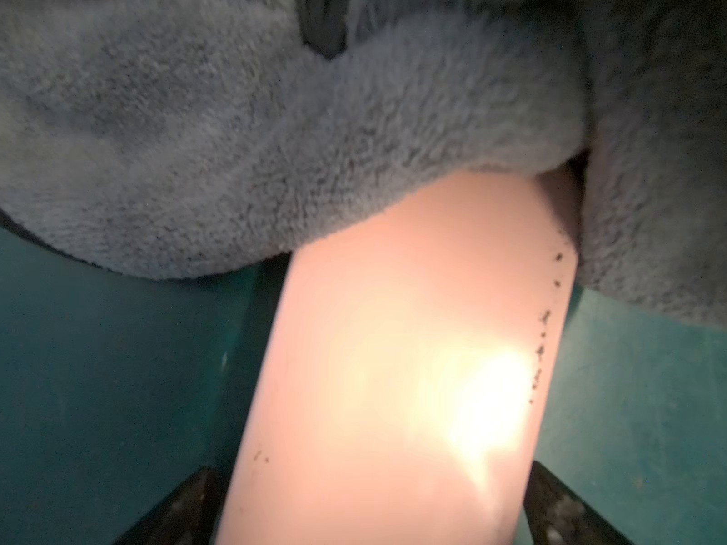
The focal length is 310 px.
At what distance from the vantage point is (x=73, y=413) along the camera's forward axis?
99 millimetres

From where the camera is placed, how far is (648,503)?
102mm

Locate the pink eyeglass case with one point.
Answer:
(390, 377)

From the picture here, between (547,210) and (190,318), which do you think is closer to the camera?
(547,210)

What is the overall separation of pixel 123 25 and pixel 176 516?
116mm

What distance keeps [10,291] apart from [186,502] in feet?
0.28

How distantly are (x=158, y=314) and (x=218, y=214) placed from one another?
1.67 inches

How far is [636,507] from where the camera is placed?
102 mm

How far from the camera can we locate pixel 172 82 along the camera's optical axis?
0.268 feet

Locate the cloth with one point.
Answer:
[268,141]

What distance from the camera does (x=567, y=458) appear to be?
0.10 m

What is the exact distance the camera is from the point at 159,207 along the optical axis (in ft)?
0.29

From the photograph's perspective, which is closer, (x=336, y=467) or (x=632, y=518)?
(x=336, y=467)

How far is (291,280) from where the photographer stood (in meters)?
0.08

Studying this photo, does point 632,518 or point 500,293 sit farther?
point 632,518

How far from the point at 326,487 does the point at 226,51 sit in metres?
0.10

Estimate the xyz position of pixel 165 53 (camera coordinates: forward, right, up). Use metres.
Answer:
(0.080, -0.051, 0.053)

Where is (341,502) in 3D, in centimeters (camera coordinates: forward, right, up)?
(7.3, -0.5, -5.1)

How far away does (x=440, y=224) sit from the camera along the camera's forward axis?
0.250 ft
